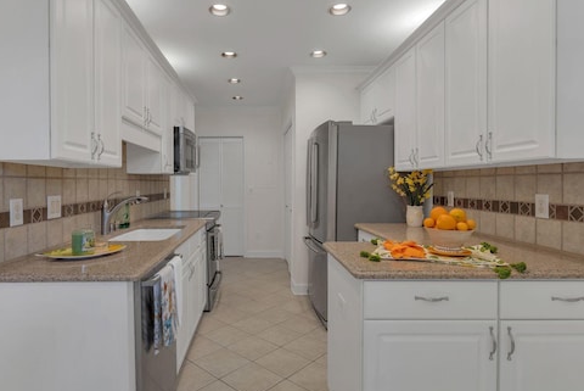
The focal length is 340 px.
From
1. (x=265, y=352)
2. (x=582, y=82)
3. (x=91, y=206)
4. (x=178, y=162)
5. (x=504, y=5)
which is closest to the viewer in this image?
(x=582, y=82)

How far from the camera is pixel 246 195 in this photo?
560cm

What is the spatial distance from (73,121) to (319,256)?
219cm

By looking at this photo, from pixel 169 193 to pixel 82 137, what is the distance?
111 inches

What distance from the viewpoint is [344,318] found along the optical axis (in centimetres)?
151

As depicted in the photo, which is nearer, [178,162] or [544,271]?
[544,271]

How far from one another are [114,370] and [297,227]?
8.84 ft

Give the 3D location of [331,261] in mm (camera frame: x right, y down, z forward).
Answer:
(198, 344, 1800)

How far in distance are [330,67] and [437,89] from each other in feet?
5.45

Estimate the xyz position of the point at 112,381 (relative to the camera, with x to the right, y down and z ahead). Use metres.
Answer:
(-0.69, 0.71, 1.23)

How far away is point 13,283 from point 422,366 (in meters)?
1.57

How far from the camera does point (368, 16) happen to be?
2.58 m

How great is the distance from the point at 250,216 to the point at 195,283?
3095 mm

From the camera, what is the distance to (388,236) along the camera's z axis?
7.28ft

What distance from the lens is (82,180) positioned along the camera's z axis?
202 cm

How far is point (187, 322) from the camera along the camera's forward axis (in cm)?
230

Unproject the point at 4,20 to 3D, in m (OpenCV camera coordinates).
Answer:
(-1.11, -0.68, 1.17)

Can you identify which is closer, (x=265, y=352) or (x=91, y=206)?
(x=91, y=206)

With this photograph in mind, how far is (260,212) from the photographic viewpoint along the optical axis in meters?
5.64

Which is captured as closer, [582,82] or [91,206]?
[582,82]

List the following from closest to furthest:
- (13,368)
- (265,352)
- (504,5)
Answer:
(13,368)
(504,5)
(265,352)

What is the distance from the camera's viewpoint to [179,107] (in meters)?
3.41

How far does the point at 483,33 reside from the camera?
1.82 metres
